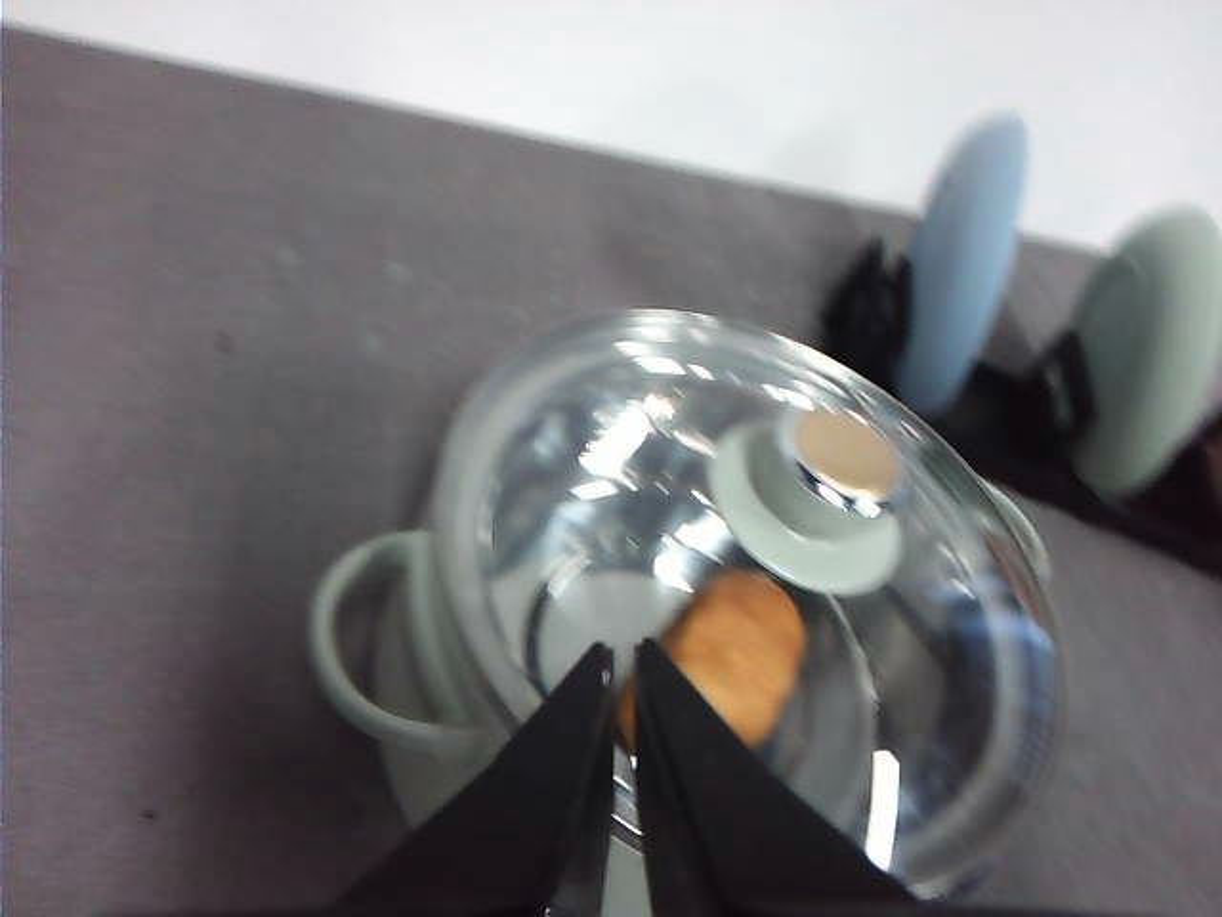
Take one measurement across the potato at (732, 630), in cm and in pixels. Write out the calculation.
Physical span: about 5.2 cm
Edge pixels: (699, 592), (788, 694)
Span in pixels = sqrt((788 - 699)^2 + (694 - 592)^2) = 135 px
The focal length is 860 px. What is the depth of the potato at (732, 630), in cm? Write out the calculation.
Depth = focal length * physical span / span in pixels = 860 * 5.2 / 135 = 33.1 cm
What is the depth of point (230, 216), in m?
0.55
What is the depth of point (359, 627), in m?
0.40
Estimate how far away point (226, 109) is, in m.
0.61
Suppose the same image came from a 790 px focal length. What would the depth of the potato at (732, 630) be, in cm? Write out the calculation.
Depth = focal length * physical span / span in pixels = 790 * 5.2 / 135 = 30.4 cm
